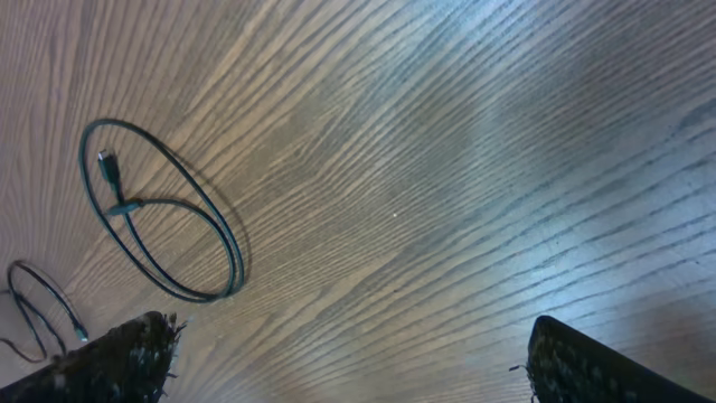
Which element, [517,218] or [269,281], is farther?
[269,281]

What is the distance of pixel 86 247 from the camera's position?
0.410m

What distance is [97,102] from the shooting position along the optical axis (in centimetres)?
29.3

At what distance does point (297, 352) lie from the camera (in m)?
0.331

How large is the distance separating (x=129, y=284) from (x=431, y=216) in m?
0.366

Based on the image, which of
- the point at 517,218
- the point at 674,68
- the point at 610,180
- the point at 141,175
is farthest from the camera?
the point at 141,175

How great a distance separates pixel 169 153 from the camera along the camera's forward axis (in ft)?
0.931

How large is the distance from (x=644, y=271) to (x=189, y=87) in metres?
0.290

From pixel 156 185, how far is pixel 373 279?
0.663 ft

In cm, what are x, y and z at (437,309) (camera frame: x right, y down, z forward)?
(5.6, 7.3, 24.4)

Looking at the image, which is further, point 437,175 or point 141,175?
point 141,175

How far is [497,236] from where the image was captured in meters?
0.204

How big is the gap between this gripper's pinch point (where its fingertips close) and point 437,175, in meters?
0.127

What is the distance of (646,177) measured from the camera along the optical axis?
16.2cm

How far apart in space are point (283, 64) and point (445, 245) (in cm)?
14.4

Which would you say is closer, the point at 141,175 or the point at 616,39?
the point at 616,39

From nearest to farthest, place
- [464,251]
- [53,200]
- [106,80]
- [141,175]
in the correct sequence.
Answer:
[464,251] < [106,80] < [141,175] < [53,200]

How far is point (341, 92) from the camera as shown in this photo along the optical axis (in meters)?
0.205

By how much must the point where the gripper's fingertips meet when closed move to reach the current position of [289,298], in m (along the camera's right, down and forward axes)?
(-0.054, 0.047, 0.207)

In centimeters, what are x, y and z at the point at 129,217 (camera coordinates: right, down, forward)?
(-21.7, 1.7, 34.7)

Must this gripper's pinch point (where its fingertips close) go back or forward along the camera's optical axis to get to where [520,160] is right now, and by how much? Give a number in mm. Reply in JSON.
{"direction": "forward", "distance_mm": 86}

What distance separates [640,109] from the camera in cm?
15.3

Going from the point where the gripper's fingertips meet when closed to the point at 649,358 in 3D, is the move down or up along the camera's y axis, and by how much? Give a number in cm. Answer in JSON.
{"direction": "down", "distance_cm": 5.3}

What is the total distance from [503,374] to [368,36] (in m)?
0.231

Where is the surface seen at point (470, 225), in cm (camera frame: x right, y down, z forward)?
(6.6, 1.5, 20.7)

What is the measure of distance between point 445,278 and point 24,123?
1.372ft

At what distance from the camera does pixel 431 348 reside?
261 mm
